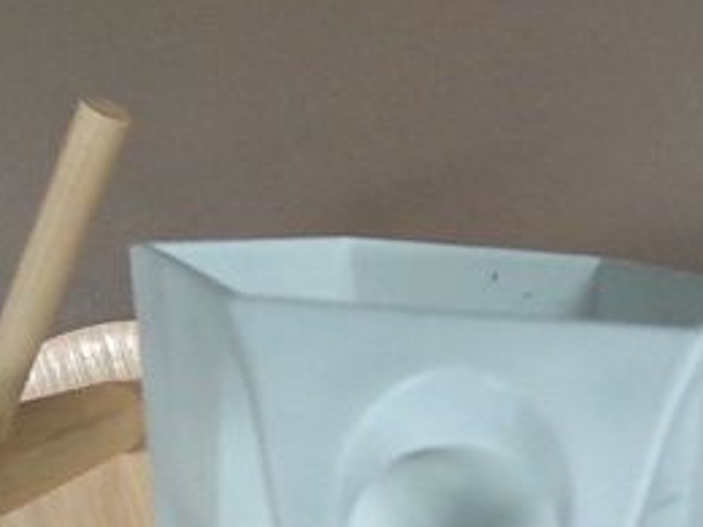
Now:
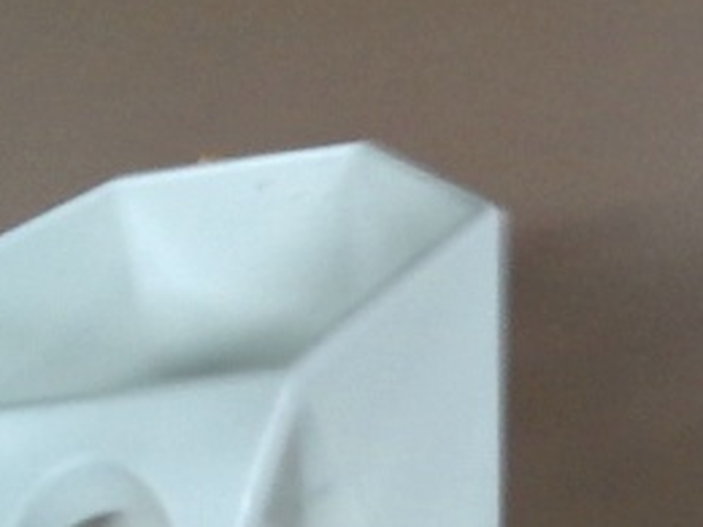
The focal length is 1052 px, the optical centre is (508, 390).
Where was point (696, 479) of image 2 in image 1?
hidden
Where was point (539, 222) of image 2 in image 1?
[487, 170]
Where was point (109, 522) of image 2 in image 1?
moved
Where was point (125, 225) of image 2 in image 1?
moved
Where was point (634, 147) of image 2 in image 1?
[582, 89]
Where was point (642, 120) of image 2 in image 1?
[589, 61]
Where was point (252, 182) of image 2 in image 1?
moved
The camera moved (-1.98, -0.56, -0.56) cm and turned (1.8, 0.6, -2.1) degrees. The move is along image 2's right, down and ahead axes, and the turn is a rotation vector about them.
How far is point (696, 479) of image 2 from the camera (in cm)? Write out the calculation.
Same point in image 1: hidden, so can't triangulate
Depth by eye ≈ 39.0 cm
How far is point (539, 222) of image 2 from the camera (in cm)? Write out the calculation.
Same point in image 1: (487, 170)
Lens distortion: small
Corrected for the turn = (487, 170) rotated by (-1.8, -0.6, 2.1) degrees = (484, 203)
Disparity in x = 484 - 539 = -55 px
Pixels from centre = 484 - 508 = -24 px
Depth = (focal length * move right - pixels from centre * move ahead) / disparity = (1052 * (-1.98) - (-24) * (-0.56)) / (-55) = (-2082.96 - 13.44) / (-55) = -2096.4 / (-55) = 38.1 cm
